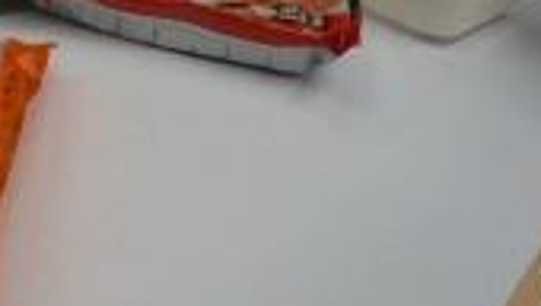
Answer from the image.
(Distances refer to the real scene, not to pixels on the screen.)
How much distance lies between pixel x=351, y=103 and pixel x=485, y=301, point to point?
0.139 meters

What depth would a depth sensor at the camera report for pixel x=475, y=122?
0.391 meters

Of the two, pixel x=507, y=291 and pixel x=227, y=30, which one is farther back?
pixel x=227, y=30

quick check: pixel x=163, y=138 or pixel x=351, y=103 closer to cam?
pixel x=163, y=138

Give me the depth of pixel x=300, y=199.
0.294 meters

